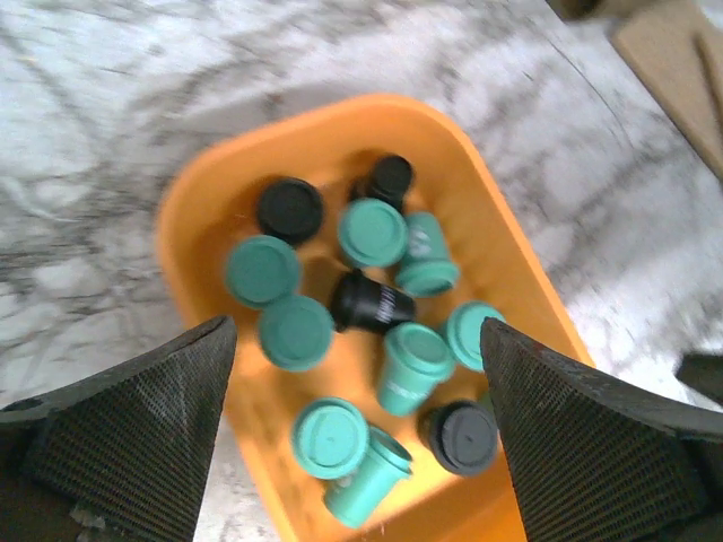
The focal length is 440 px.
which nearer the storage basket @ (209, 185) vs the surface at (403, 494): storage basket @ (209, 185)
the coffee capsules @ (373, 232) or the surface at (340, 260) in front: coffee capsules @ (373, 232)
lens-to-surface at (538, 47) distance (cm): 34.1
